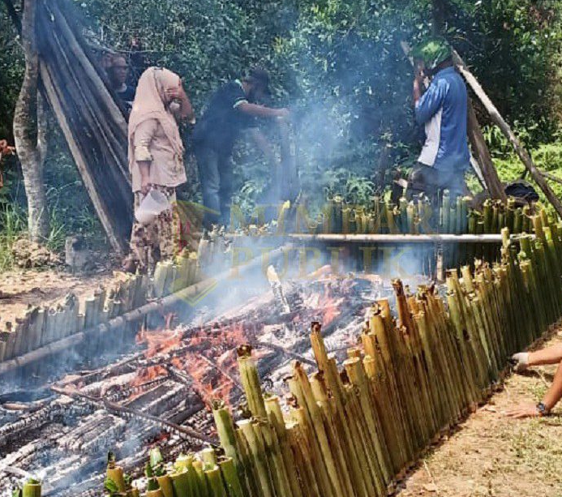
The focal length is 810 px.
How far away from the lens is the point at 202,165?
31.7 feet

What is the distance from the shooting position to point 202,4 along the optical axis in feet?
38.2

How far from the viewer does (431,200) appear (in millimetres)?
8636

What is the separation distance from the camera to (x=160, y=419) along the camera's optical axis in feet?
12.4

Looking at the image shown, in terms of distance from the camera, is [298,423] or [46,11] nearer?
[298,423]

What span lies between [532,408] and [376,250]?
9.56 ft

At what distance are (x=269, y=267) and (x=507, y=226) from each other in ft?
7.56

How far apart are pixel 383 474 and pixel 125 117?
7.38 metres

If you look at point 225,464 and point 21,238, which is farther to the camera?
point 21,238

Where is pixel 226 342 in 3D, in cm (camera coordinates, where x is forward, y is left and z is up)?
(533, 36, -62)

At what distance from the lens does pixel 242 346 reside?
3.23m

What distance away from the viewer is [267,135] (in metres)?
11.7

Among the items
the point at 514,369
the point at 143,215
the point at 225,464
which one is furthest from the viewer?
the point at 143,215

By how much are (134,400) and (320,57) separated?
27.0ft

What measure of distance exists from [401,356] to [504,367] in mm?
1620

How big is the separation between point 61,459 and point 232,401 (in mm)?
1021

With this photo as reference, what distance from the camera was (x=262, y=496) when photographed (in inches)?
118

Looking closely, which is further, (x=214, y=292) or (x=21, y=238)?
(x=21, y=238)

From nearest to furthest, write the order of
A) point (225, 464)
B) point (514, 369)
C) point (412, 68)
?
point (225, 464) → point (514, 369) → point (412, 68)

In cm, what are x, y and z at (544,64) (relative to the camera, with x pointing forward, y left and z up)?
(1413, -462, 323)

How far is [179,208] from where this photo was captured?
953 cm

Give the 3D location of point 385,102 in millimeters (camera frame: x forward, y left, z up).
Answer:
(11651, -1507, 2103)

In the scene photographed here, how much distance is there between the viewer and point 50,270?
9977mm
